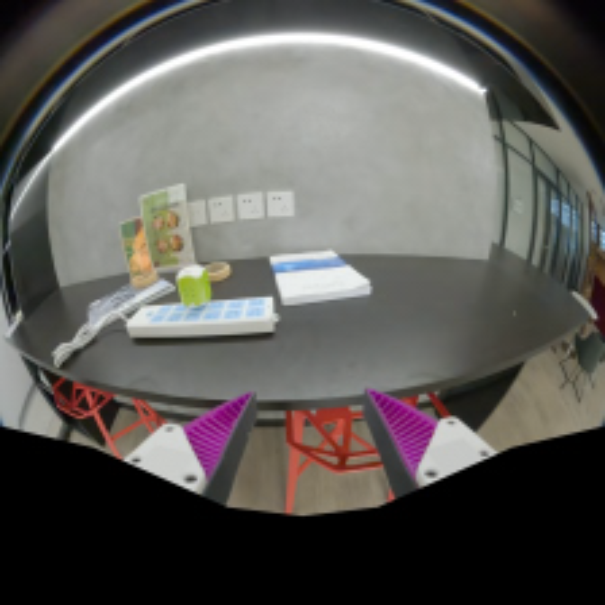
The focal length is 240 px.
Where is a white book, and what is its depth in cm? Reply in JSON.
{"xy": [322, 276], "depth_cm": 60.8}
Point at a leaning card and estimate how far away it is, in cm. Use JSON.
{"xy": [166, 222], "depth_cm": 69.0}
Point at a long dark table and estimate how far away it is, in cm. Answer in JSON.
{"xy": [406, 325], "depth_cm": 43.8}
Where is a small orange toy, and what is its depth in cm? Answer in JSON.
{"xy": [141, 260], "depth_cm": 61.0}
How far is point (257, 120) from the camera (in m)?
0.598
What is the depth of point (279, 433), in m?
1.278
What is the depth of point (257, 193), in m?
0.719
